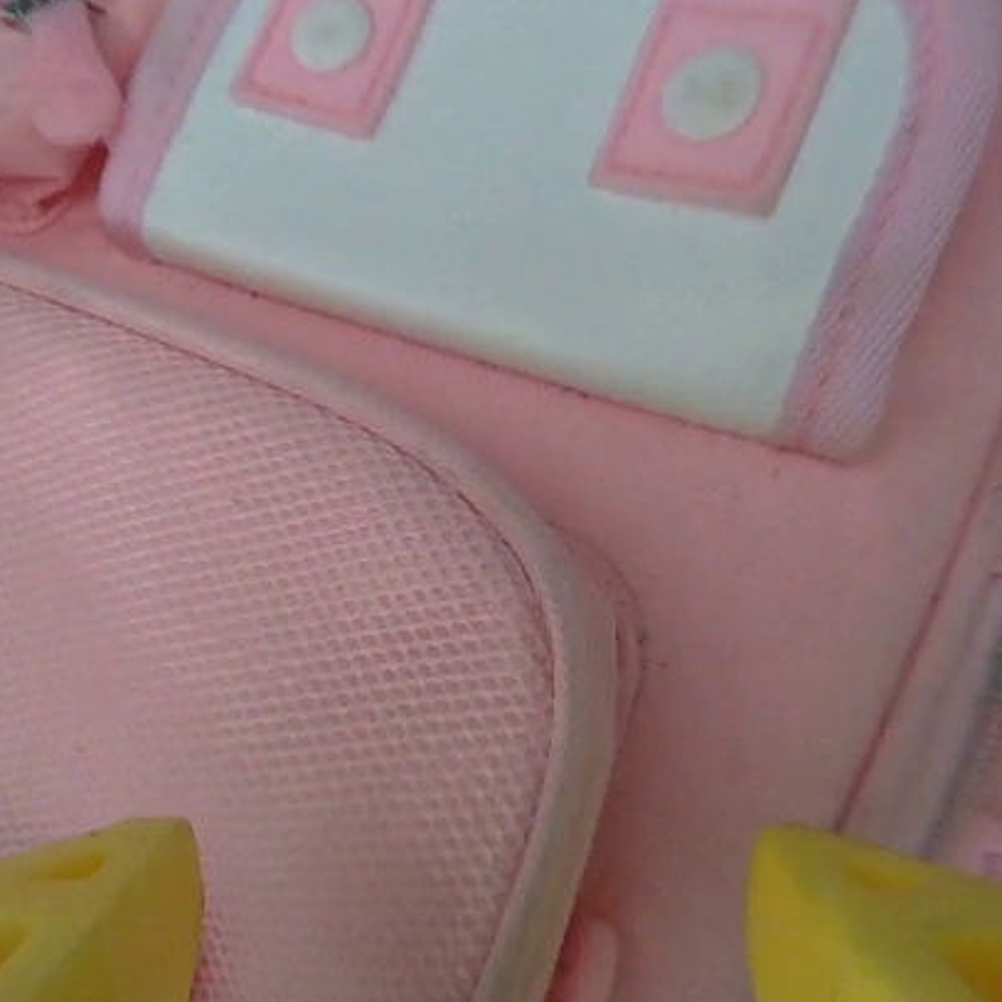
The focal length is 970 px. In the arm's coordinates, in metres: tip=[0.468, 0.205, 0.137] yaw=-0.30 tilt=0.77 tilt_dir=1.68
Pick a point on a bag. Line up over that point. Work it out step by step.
Bag: at (75, 533)
Going straight down, the gripper lands at: (505, 857)
Gap right in the image ≈ -0.061 m
Gap up in the image ≈ 0.040 m
Image right, in the arm's axes = (cos(yaw), sin(yaw)) = (cos(-0.30), sin(-0.30)) = (0.955, -0.296)
Image up, in the arm's axes = (-sin(yaw), cos(yaw)) = (0.296, 0.955)
Move = gap right × image right + gap up × image up = -0.061 × (0.955, -0.296) + 0.040 × (0.296, 0.955) = (-0.046, 0.056) m
New position = tip + move = (0.468, 0.205) + (-0.046, 0.056) = (0.422, 0.261) m
Distance to move = √((-0.046)² + 0.056²) = 0.072 m
Already lined up (within 0.02 m)? 0.072 ≥ 0.02, so no
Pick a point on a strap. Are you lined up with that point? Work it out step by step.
Strap: at (326, 65)
Going straight down, the gripper lands at: (505, 857)
Gap right in the image ≈ -0.030 m
Gap up in the image ≈ 0.111 m
Image right, in the arm's axes = (cos(yaw), sin(yaw)) = (cos(-0.30), sin(-0.30)) = (0.955, -0.296)
Image up, in the arm's axes = (-sin(yaw), cos(yaw)) = (0.296, 0.955)
Move = gap right × image right + gap up × image up = -0.030 × (0.955, -0.296) + 0.111 × (0.296, 0.955) = (0.004, 0.115) m
New position = tip + move = (0.468, 0.205) + (0.004, 0.115) = (0.472, 0.320) m
Distance to move = √(0.004² + 0.115²) = 0.115 m
Lined up (within 0.02 m)? 0.115 ≥ 0.02, so no
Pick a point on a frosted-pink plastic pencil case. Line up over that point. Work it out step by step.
Frosted-pink plastic pencil case: at (653, 171)
Going straight down, the gripper lands at: (505, 857)
Gap right in the image ≈ 0.017 m
Gap up in the image ≈ 0.084 m
Image right, in the arm's axes = (cos(yaw), sin(yaw)) = (cos(-0.30), sin(-0.30)) = (0.955, -0.296)
Image up, in the arm's axes = (-sin(yaw), cos(yaw)) = (0.296, 0.955)
Move = gap right × image right + gap up × image up = 0.017 × (0.955, -0.296) + 0.084 × (0.296, 0.955) = (0.041, 0.075) m
New position = tip + move = (0.468, 0.205) + (0.041, 0.075) = (0.509, 0.280) m
Distance to move = √(0.041² + 0.075²) = 0.085 m
Already lined up (within 0.02 m)? 0.085 ≥ 0.02, so no
